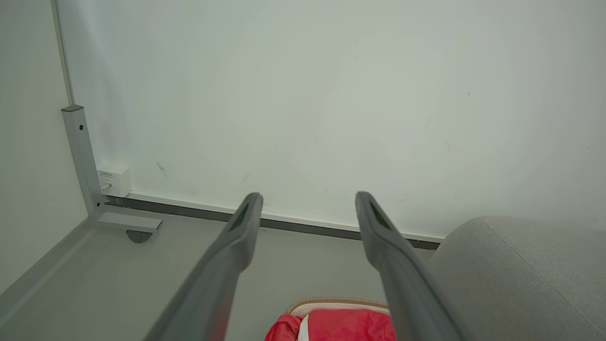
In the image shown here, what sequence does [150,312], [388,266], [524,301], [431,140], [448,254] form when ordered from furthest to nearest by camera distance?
1. [431,140]
2. [448,254]
3. [150,312]
4. [524,301]
5. [388,266]

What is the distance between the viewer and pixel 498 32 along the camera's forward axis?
585 mm

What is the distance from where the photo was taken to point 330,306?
0.499 metres

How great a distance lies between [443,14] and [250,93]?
21.28 inches

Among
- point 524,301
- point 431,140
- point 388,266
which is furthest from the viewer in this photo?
point 431,140

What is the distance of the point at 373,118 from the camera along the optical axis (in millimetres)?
688

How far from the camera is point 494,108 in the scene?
2.243ft

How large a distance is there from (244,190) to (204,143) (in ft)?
0.648

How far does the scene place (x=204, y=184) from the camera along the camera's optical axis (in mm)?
775

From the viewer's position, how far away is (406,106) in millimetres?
675

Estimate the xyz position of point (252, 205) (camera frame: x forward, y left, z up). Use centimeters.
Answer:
(9.6, 2.1, -1.1)

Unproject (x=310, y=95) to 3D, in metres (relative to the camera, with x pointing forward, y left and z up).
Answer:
(0.651, -0.021, 0.239)

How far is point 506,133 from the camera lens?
2.372 feet

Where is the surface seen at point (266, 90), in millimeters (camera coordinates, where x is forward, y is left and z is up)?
(641, 102, 249)

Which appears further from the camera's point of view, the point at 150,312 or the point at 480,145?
the point at 480,145

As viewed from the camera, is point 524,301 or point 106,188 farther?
point 106,188

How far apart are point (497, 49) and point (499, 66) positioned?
4.6 cm

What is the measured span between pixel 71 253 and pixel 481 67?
124.6 centimetres

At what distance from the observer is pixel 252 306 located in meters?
0.595

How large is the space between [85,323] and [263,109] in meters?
0.663

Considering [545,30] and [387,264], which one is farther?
[545,30]

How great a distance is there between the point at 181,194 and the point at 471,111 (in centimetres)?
97.3

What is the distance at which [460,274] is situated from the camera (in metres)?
0.571
